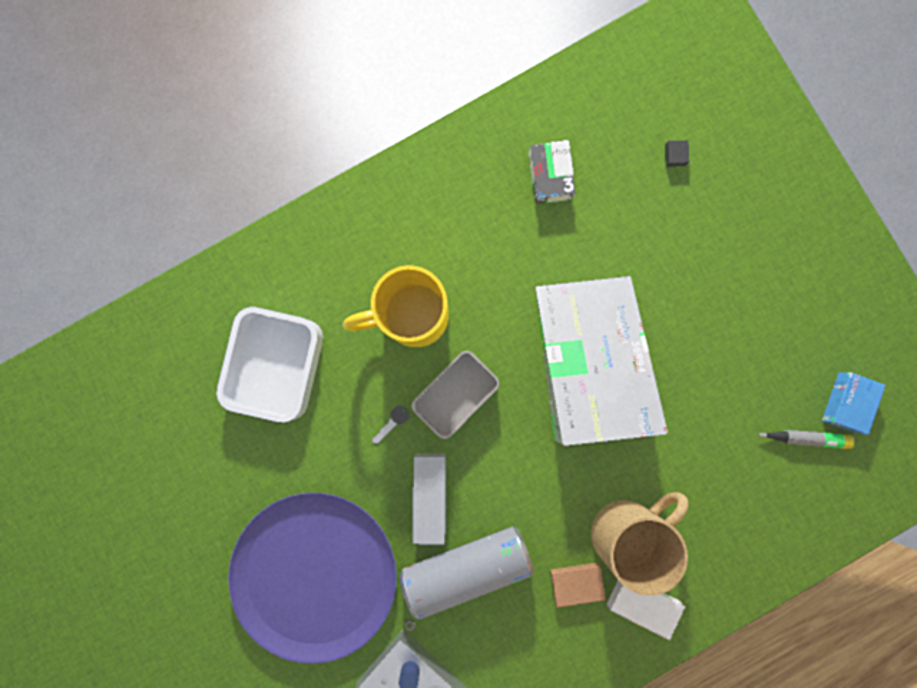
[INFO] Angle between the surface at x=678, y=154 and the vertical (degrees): 89 deg
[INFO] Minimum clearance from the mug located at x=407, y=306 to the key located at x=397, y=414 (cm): 6.6 cm
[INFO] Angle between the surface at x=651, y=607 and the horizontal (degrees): 0 deg
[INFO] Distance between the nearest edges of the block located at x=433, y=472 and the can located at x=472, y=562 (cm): 1.2 cm
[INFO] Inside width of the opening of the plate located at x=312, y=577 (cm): 17.7 cm
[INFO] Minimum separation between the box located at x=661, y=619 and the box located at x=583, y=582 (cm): 0.7 cm
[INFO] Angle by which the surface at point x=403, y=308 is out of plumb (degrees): 90 deg
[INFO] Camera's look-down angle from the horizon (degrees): 87 deg
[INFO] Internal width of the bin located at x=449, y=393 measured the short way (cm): 5.0 cm
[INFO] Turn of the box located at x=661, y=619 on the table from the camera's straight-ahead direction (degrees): 64 deg
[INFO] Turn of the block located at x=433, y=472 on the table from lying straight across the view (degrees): 90 deg
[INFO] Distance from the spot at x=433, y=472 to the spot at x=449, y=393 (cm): 9.0 cm
